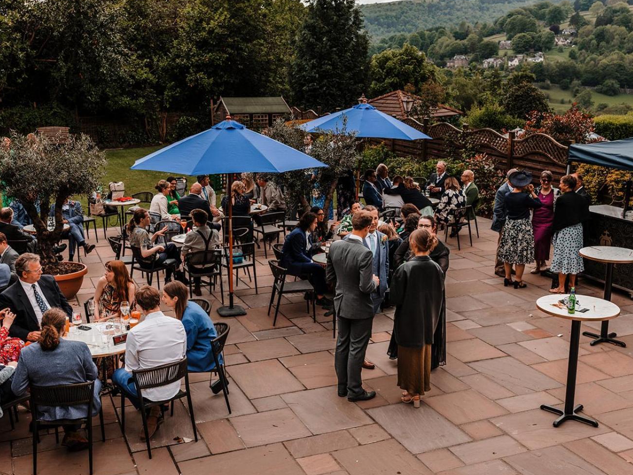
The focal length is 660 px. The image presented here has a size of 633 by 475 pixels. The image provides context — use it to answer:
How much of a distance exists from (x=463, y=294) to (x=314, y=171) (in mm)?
3113

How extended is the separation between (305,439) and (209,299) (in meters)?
3.83

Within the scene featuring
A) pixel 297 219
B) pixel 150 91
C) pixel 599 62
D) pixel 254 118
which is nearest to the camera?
pixel 297 219

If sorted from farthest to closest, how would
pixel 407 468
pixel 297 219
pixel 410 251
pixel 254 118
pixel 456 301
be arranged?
pixel 254 118 > pixel 297 219 > pixel 456 301 > pixel 410 251 > pixel 407 468

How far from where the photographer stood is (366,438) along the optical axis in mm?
5251

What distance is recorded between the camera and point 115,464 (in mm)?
4854

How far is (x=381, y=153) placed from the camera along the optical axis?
57.1ft

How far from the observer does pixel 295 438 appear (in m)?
5.25

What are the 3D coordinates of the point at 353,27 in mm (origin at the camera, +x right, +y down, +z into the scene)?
(1665, -9471, 29639)

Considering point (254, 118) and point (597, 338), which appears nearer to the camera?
point (597, 338)

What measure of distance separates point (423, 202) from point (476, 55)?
6809 cm

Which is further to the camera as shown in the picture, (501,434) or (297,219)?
(297,219)

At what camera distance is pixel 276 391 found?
6069 millimetres

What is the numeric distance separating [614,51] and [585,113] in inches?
1742

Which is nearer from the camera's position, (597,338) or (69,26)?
(597,338)

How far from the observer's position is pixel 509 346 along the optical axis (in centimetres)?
717

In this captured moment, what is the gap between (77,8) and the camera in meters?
22.3

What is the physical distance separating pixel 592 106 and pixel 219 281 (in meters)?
43.7

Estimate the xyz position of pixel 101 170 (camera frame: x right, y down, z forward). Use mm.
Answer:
(-2760, -859, 8385)

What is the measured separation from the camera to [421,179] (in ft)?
46.5

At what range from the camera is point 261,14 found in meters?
27.4

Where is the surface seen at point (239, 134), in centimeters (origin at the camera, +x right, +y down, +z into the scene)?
(-91, -120, 769)

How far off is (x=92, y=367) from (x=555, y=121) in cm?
1170
